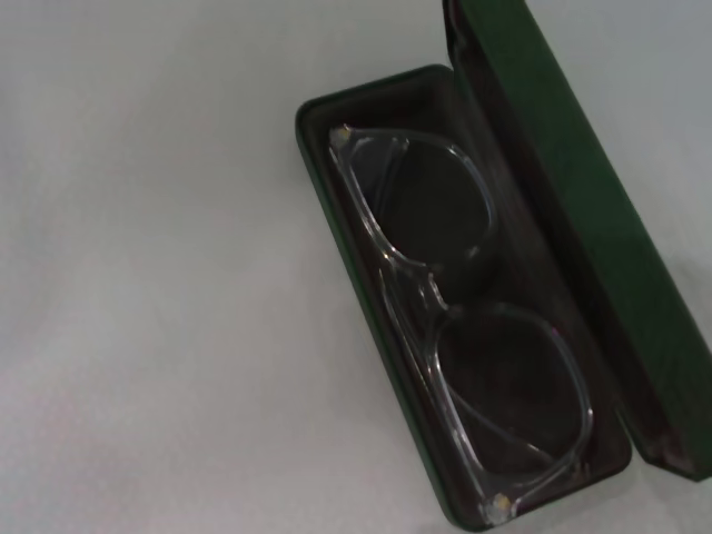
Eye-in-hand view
**Distance of the spot at pixel 443,217 from the lens? Report lengths in centimeters. Round it. Answer in JSON.**
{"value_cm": 23}

**Which is at a greater distance from the camera, the spot at pixel 383,221 or the spot at pixel 652,129? Answer in JSON.**
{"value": "spot at pixel 652,129"}

**Distance from the spot at pixel 662,217 to the spot at pixel 112,425? Report lengths in centimeters. Round it. Answer in JSON.**
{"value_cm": 21}

**Estimate depth: the spot at pixel 59,253. Report lengths in centimeters. Round it. Answer in JSON.**
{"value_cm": 23}

**camera to the spot at pixel 304,147 distance pls
Report lengths in centimeters. Round it. Answer in JSON.**
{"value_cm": 24}

